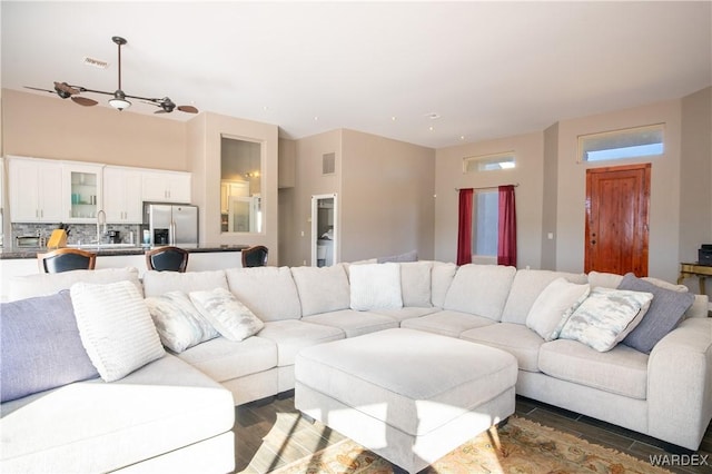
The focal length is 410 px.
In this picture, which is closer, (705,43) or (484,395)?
(484,395)

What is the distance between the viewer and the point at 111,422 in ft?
5.28

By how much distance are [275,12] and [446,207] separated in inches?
268

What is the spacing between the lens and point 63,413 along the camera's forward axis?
163 cm

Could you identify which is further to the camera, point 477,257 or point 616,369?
point 477,257

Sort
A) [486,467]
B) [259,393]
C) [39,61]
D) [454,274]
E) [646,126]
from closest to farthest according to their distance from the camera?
1. [486,467]
2. [259,393]
3. [454,274]
4. [39,61]
5. [646,126]

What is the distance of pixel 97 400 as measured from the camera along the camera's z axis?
5.75 feet

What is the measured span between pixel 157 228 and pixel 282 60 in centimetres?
377

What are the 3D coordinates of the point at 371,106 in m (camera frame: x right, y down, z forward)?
(0.24, -2.08, 6.53)

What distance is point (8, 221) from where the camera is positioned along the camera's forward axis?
235 inches

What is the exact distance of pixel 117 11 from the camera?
12.1 ft

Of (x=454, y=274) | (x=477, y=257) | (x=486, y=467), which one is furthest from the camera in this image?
(x=477, y=257)

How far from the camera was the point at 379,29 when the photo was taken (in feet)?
13.1

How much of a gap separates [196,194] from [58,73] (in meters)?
2.63

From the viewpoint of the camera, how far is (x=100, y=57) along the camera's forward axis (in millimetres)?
4742

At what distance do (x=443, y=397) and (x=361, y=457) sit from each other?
57cm

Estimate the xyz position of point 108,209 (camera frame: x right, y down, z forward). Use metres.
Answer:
(-4.06, -0.45, 6.73)

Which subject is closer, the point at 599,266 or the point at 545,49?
the point at 545,49

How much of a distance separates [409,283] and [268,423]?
2068mm

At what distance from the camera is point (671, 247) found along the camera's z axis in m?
6.12

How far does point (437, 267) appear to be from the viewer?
4316 mm

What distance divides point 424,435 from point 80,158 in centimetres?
708

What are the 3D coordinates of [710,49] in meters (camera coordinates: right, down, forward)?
(3.77, -2.00, 4.37)
